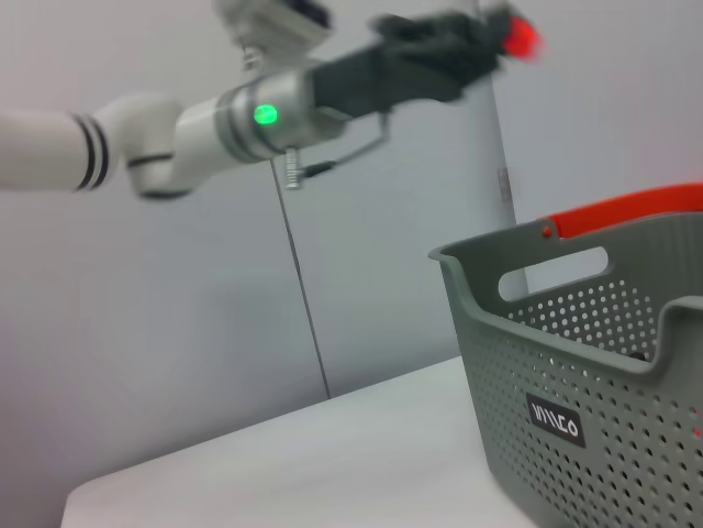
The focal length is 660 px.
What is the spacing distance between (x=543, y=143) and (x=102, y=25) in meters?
0.52

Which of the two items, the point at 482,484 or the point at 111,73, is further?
the point at 111,73

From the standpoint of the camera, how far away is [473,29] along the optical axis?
0.47m

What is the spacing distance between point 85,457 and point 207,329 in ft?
0.65

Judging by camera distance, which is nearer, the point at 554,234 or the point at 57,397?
the point at 554,234

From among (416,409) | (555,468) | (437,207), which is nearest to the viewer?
(555,468)

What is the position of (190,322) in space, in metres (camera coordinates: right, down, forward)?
(-0.202, 0.067, 0.804)

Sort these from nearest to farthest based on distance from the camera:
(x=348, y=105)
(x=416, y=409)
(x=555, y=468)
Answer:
1. (x=555, y=468)
2. (x=348, y=105)
3. (x=416, y=409)

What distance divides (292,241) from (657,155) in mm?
423

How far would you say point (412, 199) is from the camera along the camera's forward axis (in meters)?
0.87

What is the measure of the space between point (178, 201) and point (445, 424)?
1.299ft

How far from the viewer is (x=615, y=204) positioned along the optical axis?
1.981 feet

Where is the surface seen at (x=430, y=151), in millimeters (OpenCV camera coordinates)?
(93, -151, 866)

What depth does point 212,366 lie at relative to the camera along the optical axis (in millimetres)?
817

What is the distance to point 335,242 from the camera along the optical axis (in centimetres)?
85.0

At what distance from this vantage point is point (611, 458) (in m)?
0.37

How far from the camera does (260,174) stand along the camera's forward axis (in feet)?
2.66

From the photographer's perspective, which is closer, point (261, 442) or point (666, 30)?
point (666, 30)

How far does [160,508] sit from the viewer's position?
0.65m

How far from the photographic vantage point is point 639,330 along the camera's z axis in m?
0.61

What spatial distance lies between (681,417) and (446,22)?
1.009 ft

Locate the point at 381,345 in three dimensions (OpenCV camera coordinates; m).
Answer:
(0.031, 0.105, 0.885)

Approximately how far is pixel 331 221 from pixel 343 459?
1.006ft
